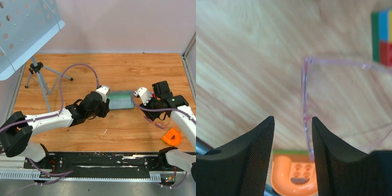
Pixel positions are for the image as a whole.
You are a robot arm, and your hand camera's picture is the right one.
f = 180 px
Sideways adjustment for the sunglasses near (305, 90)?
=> Right by 1.4 cm
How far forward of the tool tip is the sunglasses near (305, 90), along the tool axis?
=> 8.9 cm
